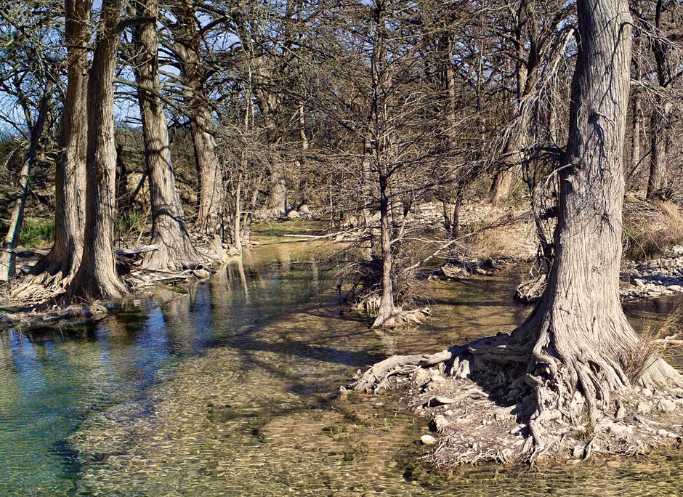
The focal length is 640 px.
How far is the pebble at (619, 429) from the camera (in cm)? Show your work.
Endpoints: (608, 428), (633, 432)
True size ≈ 24.0 cm
Size in pixels = √((633 − 608)² + (432 − 428)²) = 25 px
Depth = focal length × true size ÷ size in pixels = 640 × 24.0 ÷ 25 = 614.4 cm
